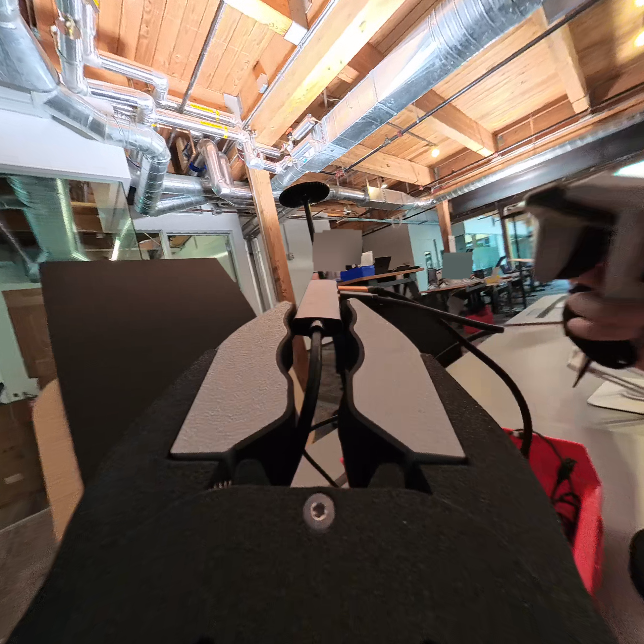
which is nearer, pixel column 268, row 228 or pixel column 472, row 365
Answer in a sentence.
Between pixel column 268, row 228 and pixel column 472, row 365, the one closer to the camera is pixel column 472, row 365.
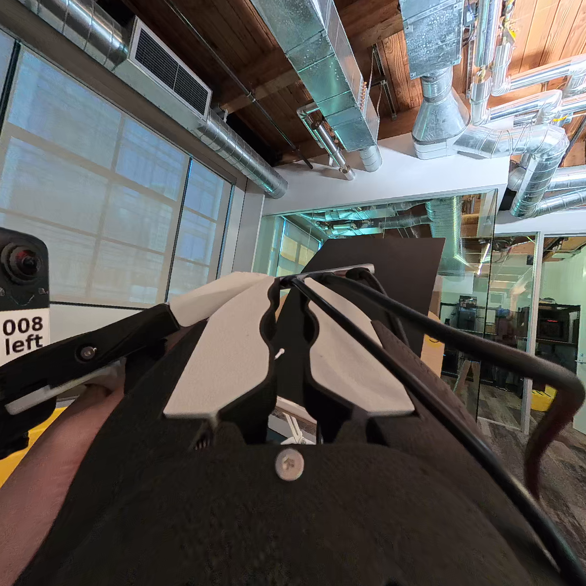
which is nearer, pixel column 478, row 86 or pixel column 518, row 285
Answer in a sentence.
Between pixel column 478, row 86 and pixel column 518, row 285, the one closer to the camera is pixel column 478, row 86.
